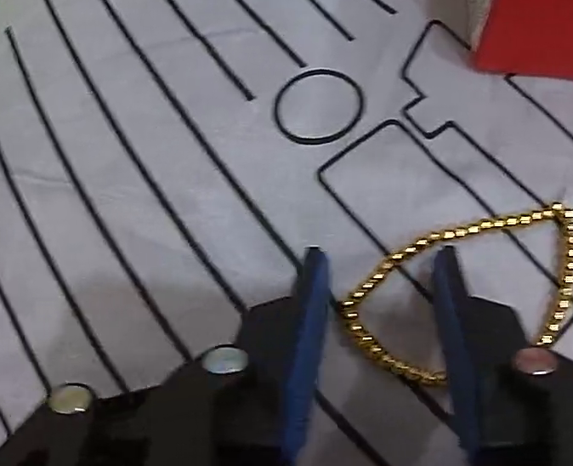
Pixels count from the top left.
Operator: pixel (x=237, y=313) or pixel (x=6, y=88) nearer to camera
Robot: pixel (x=237, y=313)
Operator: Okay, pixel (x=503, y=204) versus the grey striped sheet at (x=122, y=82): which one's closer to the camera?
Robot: pixel (x=503, y=204)
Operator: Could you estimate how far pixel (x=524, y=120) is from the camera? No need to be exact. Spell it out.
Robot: one hundred thirty-nine millimetres
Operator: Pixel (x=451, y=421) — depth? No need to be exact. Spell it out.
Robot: one hundred sixteen millimetres
